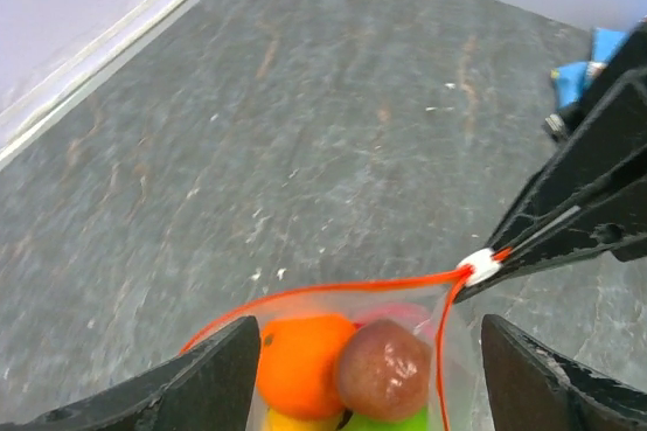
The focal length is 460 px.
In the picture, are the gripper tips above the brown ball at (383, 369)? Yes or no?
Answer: yes
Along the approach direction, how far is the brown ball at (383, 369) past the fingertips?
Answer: 1.4 inches
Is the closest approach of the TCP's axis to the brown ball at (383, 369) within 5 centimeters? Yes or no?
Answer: no
